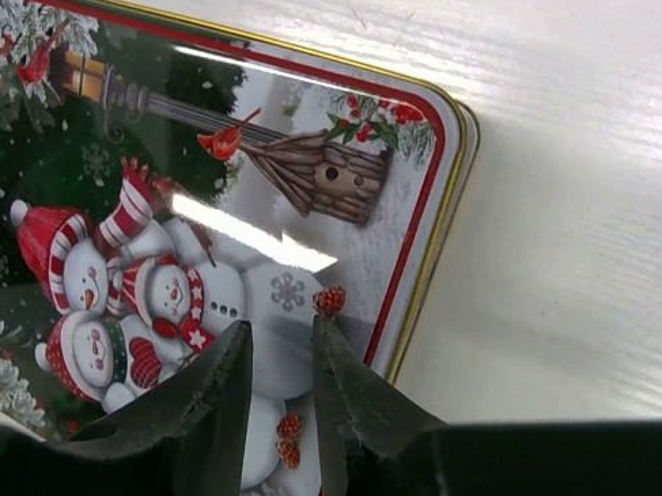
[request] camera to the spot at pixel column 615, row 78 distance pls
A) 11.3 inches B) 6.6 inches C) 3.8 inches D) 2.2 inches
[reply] B) 6.6 inches
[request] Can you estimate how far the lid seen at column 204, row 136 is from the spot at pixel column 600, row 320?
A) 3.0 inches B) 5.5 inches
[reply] B) 5.5 inches
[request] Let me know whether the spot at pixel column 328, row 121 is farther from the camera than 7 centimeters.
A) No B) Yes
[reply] B) Yes
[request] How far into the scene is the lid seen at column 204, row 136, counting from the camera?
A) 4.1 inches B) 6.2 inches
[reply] B) 6.2 inches
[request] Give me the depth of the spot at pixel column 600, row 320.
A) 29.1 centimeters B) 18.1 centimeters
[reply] B) 18.1 centimeters
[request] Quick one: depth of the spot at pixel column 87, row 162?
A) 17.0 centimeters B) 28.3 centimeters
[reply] A) 17.0 centimeters
